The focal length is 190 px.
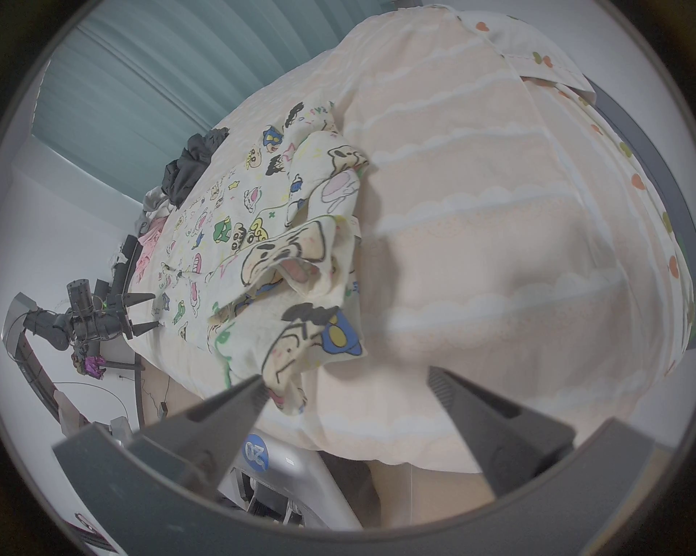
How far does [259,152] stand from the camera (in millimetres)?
255

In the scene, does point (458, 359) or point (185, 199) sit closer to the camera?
point (458, 359)

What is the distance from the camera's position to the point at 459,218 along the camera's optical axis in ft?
0.389

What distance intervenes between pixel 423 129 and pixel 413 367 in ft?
0.706

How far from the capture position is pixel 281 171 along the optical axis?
0.744ft

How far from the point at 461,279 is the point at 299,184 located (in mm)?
156

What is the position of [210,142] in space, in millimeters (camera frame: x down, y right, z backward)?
(-521, -528, -519)

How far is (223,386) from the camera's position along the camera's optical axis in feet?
0.587

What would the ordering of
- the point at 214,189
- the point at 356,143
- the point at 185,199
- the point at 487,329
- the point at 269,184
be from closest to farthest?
the point at 487,329, the point at 356,143, the point at 269,184, the point at 214,189, the point at 185,199

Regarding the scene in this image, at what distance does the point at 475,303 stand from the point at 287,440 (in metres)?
0.203

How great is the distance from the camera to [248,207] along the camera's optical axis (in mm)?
238

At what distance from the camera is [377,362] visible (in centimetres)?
12.1

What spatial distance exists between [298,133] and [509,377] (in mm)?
285

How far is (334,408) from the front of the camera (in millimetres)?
125

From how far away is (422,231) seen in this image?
5.12 inches

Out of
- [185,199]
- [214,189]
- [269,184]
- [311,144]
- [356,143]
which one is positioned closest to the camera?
[311,144]

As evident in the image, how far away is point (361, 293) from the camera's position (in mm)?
141

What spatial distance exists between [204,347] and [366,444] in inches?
8.32

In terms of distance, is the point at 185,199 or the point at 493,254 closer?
the point at 493,254

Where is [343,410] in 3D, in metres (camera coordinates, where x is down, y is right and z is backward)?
(0.099, -0.003, -0.122)

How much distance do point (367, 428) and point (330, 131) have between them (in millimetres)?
296

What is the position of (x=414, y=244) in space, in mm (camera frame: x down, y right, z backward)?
(-25, 49, -131)
